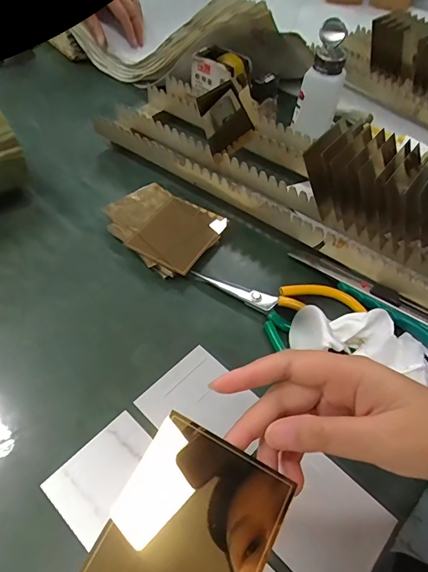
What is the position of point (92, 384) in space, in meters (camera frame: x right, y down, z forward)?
(-0.106, 0.086, 0.337)

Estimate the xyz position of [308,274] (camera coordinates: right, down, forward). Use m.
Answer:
(0.105, -0.012, 0.426)

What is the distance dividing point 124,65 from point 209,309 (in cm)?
50.4

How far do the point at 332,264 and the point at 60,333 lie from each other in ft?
0.952

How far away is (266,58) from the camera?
575 millimetres

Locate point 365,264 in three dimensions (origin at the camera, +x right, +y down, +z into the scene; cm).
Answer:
(15.6, -2.2, 39.6)

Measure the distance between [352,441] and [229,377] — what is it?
0.074 m

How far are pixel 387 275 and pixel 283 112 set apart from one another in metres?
0.393

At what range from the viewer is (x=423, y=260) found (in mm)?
400

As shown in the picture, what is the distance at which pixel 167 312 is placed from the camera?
15.19 inches

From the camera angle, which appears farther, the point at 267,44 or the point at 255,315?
the point at 267,44

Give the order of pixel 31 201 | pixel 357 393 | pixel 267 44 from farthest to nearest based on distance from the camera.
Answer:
pixel 267 44, pixel 31 201, pixel 357 393

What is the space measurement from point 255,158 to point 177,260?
218 millimetres

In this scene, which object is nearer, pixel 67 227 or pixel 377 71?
pixel 67 227

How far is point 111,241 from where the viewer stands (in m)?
0.437

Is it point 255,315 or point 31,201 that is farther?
point 31,201

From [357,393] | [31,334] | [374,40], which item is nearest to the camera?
[357,393]

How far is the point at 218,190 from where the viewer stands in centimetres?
46.1

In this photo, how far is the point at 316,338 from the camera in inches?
12.95

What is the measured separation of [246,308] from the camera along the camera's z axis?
392 mm

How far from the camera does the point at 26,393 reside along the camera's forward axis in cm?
32.8

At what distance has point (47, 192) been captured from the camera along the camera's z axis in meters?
0.483

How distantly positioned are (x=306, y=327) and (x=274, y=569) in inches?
7.18
